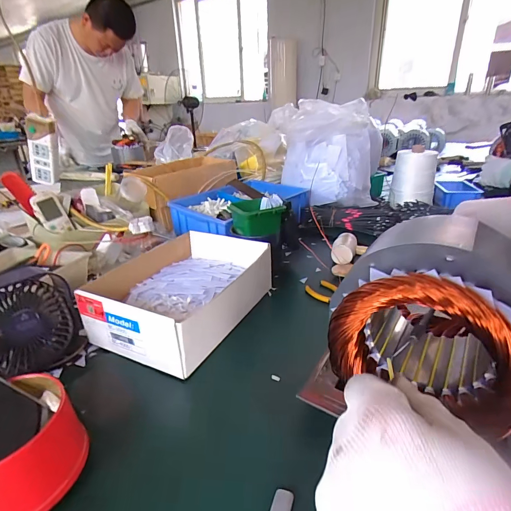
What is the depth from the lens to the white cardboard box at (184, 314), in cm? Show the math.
Edge pixels: (89, 341), (268, 243)
Actual size parallel to the image plane ≈ 30.3 cm
Apparent size = √((268 - 89)² + (341 - 243)²) = 204 px
Focal length ≈ 330 px
Depth = focal length · actual size / apparent size = 330 · 30.3 / 204 = 49.0 cm
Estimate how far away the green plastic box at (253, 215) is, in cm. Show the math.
Edge pixels: (229, 208), (285, 208)
Actual size parallel to the image plane ≈ 10.3 cm
Apparent size = 285 - 229 = 56 px
Depth = focal length · actual size / apparent size = 330 · 10.3 / 56 = 60.7 cm
